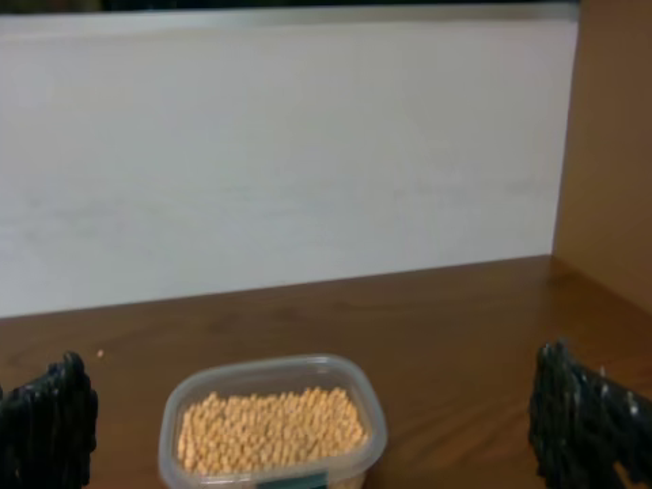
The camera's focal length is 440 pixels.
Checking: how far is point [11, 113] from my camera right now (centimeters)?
~50.4 cm
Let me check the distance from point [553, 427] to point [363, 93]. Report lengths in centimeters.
~57.4 cm
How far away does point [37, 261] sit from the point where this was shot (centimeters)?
~56.9 cm
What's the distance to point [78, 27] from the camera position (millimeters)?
~497 mm
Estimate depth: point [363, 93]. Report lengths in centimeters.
~60.6 cm
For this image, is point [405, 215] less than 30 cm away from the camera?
no
